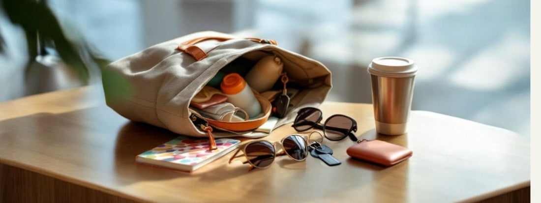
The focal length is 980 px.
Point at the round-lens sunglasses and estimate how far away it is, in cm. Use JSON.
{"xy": [269, 150], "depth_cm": 175.8}
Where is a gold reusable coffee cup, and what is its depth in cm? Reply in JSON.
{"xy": [392, 93], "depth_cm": 186.6}
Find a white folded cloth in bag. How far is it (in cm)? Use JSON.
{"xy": [223, 112], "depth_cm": 187.1}
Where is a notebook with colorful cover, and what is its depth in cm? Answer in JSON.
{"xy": [186, 153], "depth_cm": 177.6}
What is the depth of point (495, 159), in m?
1.79
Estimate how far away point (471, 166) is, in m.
1.75
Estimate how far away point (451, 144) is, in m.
1.86
